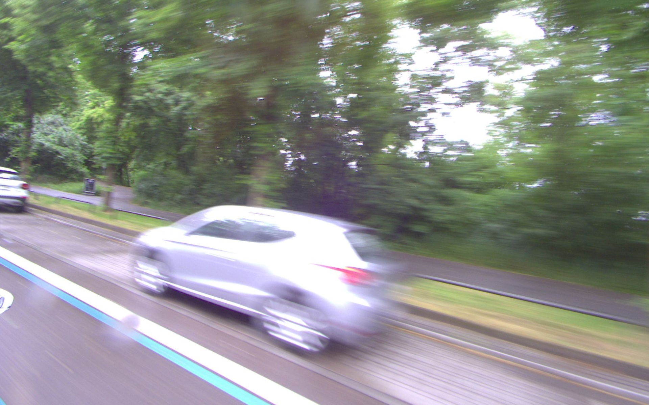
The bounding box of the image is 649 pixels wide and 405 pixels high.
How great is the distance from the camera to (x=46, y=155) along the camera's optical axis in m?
29.2

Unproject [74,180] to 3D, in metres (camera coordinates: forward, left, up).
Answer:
(28.95, 21.84, 2.61)

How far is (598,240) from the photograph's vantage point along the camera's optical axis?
9358 millimetres

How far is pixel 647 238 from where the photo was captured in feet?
30.1

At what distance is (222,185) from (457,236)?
12.7 meters

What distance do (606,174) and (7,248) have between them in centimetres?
1428

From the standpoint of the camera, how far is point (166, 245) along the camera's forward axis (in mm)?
4662

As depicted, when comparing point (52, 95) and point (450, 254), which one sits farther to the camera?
point (52, 95)

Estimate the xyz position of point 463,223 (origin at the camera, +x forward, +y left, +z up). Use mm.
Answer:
(11760, -4859, -412)

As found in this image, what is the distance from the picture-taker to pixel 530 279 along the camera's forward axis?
8.94 meters

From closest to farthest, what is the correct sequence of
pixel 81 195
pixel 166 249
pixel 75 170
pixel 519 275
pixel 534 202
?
pixel 166 249, pixel 519 275, pixel 534 202, pixel 81 195, pixel 75 170

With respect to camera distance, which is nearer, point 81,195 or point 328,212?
point 328,212

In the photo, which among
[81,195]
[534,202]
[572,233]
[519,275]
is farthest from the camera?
[81,195]

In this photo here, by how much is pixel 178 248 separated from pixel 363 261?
2.57 meters

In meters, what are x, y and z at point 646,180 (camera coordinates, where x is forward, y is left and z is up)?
(9.49, -9.13, 0.85)

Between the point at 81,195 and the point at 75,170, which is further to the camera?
the point at 75,170

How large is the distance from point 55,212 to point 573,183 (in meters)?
17.3

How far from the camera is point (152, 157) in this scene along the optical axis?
2158 centimetres

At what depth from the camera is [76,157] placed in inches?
1133

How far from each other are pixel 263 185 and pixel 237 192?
10150 mm

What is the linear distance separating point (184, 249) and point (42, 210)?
12.1 meters

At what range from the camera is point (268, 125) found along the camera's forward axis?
871cm

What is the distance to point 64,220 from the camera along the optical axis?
11.0 m
